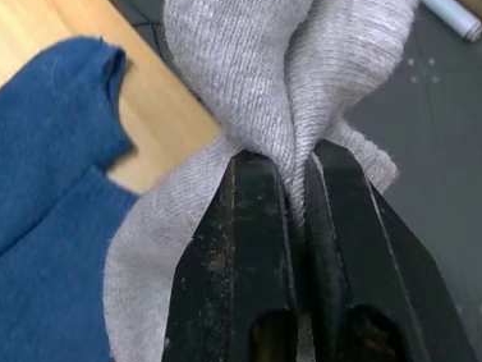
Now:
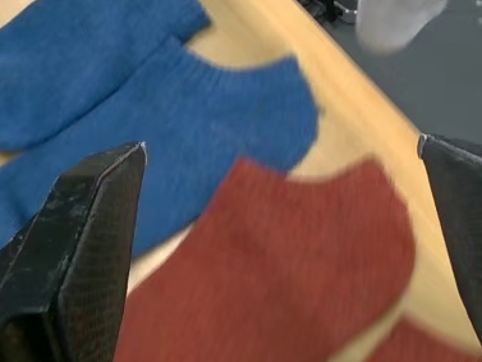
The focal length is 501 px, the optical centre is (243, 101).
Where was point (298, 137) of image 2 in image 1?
hidden
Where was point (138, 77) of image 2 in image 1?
[60, 209]
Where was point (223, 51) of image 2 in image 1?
[145, 178]
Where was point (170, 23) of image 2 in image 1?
[92, 151]
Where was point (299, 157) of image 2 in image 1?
hidden
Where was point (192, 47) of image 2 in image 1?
[114, 176]
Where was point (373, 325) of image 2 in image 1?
out of view
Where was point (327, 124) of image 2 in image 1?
hidden
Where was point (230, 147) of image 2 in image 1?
hidden
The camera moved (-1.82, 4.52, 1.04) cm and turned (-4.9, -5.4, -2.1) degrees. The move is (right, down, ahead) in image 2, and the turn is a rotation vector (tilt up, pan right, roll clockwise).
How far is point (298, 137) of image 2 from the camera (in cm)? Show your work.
In image 1: hidden, so can't triangulate
Depth ~ 25.1 cm
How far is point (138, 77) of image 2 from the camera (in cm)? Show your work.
In image 1: (60, 209)
Lens distortion: small
Without the rotation = (60, 209) rotated by (4.9, 5.4, 2.1) degrees = (111, 157)
Parallax in y = 157 - 77 = 80 px
Pixels from centre = 157 - 101 = 56 px
Depth = (focal length * move down - pixels from centre * move ahead) / parallax = (501 * 4.52 - 56 * 1.04) / 80 = (2264.52 - 58.24) / 80 = 2206.28 / 80 = 27.6 cm
